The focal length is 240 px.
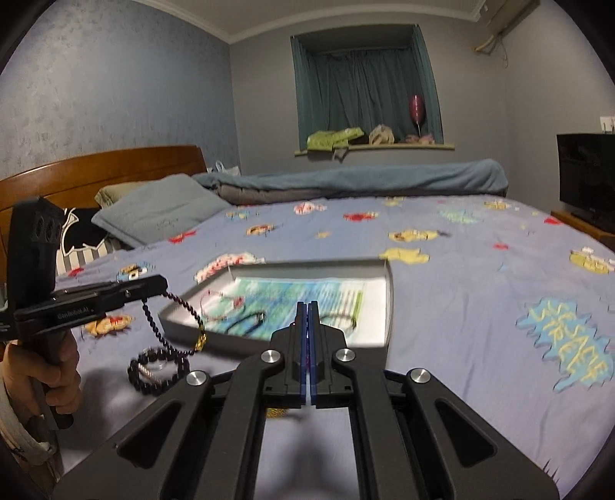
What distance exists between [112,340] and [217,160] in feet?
7.028

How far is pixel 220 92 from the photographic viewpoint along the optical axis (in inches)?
77.25

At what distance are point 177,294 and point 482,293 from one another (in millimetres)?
510

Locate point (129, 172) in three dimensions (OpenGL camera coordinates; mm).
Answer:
(-1068, 493, -1099)

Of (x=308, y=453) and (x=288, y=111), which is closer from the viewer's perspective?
(x=308, y=453)

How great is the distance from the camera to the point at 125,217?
0.769m

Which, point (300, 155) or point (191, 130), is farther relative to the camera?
point (300, 155)

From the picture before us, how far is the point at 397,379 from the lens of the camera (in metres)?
0.068

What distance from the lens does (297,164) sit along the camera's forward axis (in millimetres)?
2334

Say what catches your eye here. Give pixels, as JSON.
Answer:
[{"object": "large-bead bracelet", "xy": [155, 370]}, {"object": "dark-bead bracelet", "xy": [173, 326]}]

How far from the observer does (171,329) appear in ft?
0.872

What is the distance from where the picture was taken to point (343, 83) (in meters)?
2.361

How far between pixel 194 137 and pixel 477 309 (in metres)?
2.182

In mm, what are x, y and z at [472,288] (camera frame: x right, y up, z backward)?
(239, -50, -270)

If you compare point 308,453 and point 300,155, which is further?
point 300,155

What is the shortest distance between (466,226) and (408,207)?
1.038 ft

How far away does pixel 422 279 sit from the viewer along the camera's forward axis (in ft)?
1.081

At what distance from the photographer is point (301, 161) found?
2313 mm
